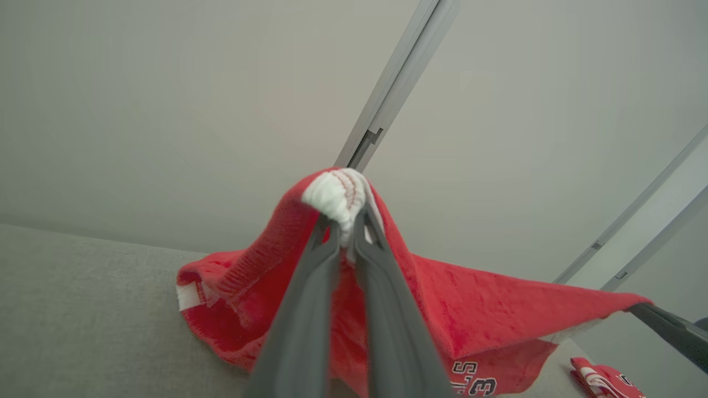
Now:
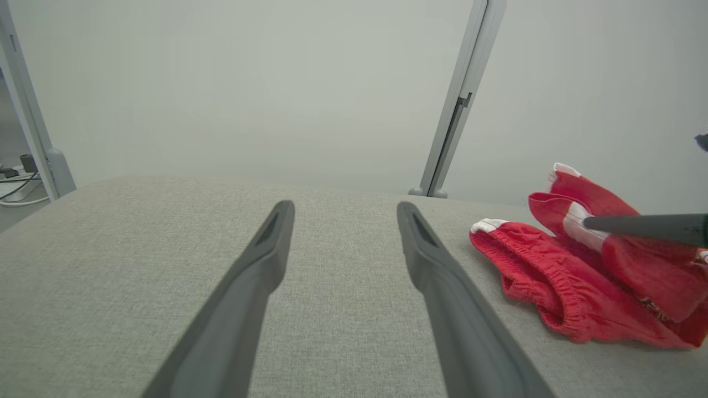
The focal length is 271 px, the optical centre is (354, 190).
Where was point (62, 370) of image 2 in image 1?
out of view
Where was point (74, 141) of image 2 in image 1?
out of view
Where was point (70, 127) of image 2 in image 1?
out of view
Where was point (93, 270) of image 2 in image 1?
out of view
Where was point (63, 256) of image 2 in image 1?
out of view
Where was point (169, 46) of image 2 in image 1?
out of view
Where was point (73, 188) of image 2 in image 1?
out of view
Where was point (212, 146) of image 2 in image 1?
out of view
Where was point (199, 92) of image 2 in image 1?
out of view
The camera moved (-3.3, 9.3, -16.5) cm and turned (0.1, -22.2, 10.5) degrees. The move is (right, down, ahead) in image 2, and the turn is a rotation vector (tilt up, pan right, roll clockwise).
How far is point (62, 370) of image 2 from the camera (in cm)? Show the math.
In image 1: out of view, so can't triangulate
Depth by eye: about 16.0 cm
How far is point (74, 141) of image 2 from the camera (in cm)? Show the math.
In image 1: out of view, so can't triangulate
Depth by eye: about 67.1 cm
